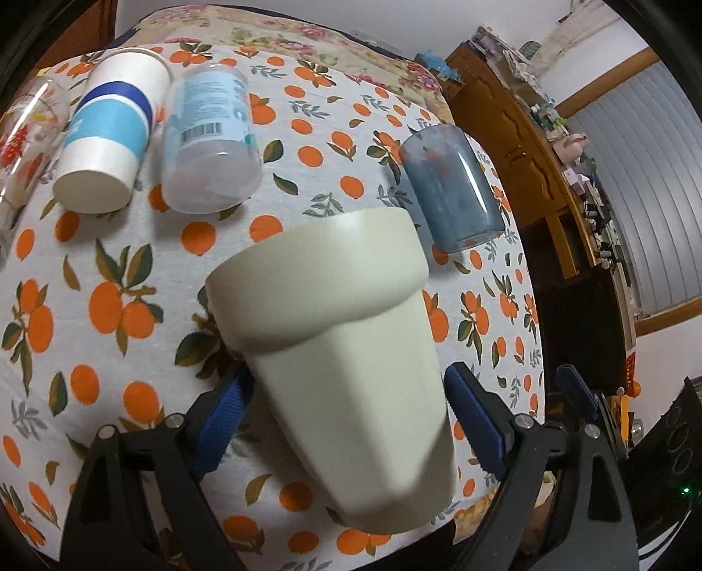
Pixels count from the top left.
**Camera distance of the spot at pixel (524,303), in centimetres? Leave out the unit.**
29

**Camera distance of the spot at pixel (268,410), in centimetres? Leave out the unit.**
13

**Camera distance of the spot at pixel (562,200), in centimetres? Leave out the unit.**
93

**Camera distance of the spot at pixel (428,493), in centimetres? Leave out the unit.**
8

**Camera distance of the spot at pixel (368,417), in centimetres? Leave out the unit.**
7

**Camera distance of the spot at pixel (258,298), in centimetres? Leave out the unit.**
7

